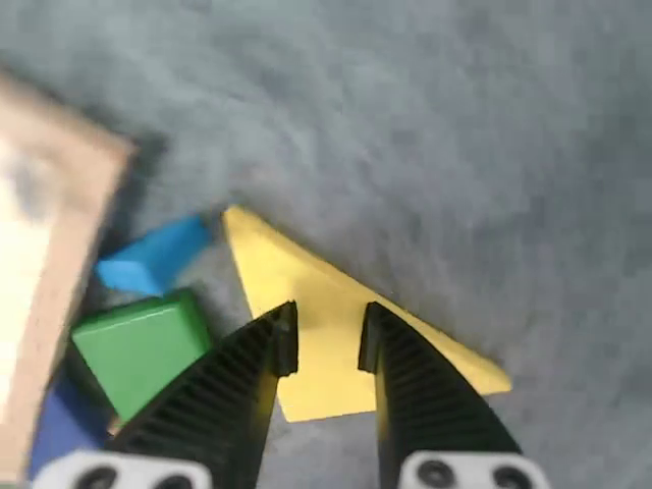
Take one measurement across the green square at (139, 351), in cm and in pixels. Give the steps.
Real span ≈ 3.5 cm
Edge pixels: (96, 376), (204, 314)
Apparent span = √((204 - 96)² + (376 - 314)²) = 125 px
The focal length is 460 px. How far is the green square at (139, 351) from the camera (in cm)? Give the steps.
Depth = focal length · real span / apparent span = 460 · 3.5 / 125 = 12.9 cm
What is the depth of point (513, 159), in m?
0.119
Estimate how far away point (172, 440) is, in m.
0.080
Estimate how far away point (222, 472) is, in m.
0.076
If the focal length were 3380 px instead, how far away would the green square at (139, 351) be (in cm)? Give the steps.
Depth = focal length · real span / apparent span = 3380 · 3.5 / 125 = 94.6 cm
